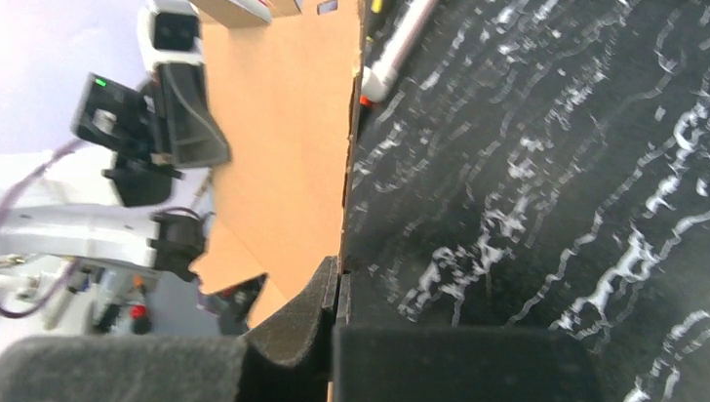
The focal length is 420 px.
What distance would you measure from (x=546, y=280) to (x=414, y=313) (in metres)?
0.138

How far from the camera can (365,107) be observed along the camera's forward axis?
617 millimetres

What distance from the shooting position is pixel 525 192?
383 millimetres

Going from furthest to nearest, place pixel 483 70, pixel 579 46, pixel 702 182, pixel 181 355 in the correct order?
1. pixel 483 70
2. pixel 579 46
3. pixel 702 182
4. pixel 181 355

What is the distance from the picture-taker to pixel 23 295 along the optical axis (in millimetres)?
1375

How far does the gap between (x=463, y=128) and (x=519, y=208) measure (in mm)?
124

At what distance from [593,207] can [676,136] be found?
7.6 cm

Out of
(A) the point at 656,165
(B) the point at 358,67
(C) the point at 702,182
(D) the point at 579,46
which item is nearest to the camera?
(B) the point at 358,67

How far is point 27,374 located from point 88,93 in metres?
0.479

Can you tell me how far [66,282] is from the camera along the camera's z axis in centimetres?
140.2

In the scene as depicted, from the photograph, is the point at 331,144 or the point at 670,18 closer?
the point at 331,144

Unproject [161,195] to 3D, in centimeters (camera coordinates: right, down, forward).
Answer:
(-23.7, -0.6, 52.3)

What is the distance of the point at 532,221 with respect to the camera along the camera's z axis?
14.46 inches

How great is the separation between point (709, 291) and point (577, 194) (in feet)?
0.373

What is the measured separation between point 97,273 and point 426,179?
1.166m

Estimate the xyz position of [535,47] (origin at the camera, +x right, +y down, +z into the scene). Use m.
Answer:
(0.186, -0.157, 0.432)

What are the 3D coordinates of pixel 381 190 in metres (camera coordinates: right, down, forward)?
(0.034, -0.012, 0.527)

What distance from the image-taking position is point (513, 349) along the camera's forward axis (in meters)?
0.032

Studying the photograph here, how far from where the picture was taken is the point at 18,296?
137.7 cm

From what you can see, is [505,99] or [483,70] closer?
[505,99]

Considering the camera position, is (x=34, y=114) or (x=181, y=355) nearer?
(x=181, y=355)

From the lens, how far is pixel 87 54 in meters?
0.743

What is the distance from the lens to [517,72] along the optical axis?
0.438 metres
